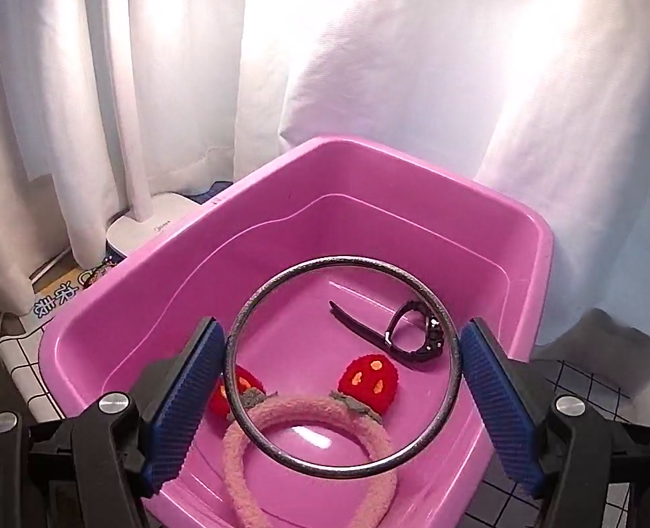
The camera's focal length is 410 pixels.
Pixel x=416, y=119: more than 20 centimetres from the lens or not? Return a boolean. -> true
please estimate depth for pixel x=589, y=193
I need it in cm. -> Approximately 27.1 centimetres.
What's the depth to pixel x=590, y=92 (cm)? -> The camera is 23.2 centimetres from pixel x=590, y=92.
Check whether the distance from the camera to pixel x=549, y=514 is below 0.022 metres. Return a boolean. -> false
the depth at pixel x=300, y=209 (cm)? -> It's 41.3 centimetres away.
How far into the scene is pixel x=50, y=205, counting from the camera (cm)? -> The camera is 45.6 centimetres from pixel x=50, y=205.
